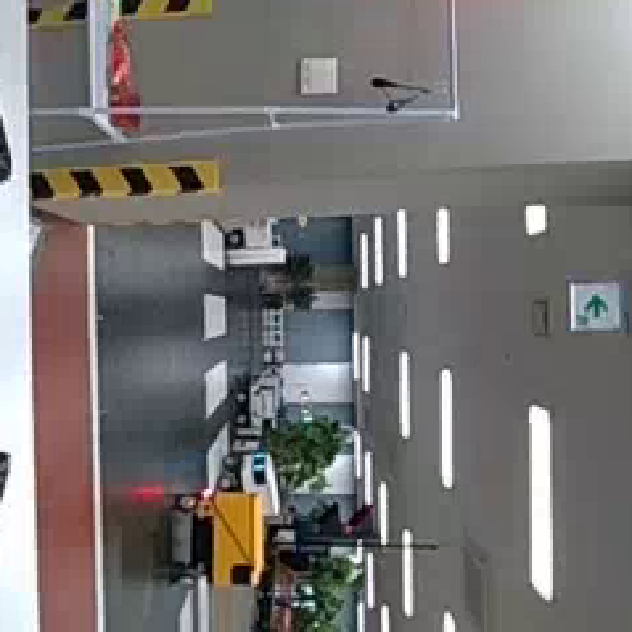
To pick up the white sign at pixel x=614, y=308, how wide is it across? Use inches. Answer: around 10 inches
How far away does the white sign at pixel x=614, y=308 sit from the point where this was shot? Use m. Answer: around 2.75 meters
